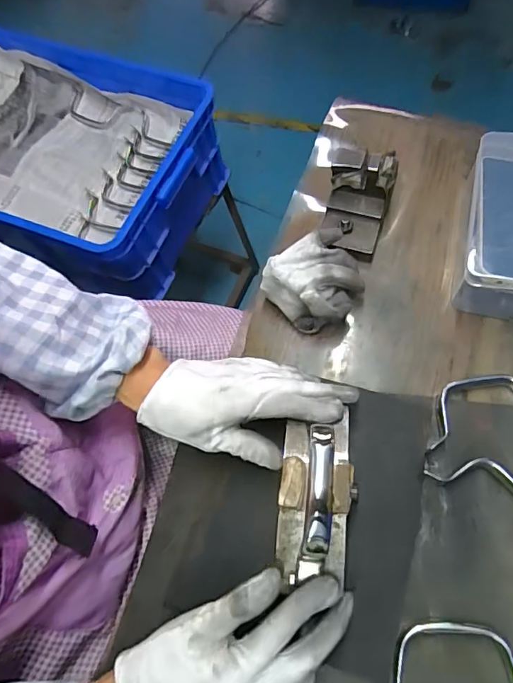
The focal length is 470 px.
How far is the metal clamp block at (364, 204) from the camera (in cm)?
50.1
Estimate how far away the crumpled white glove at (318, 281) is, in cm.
46.7
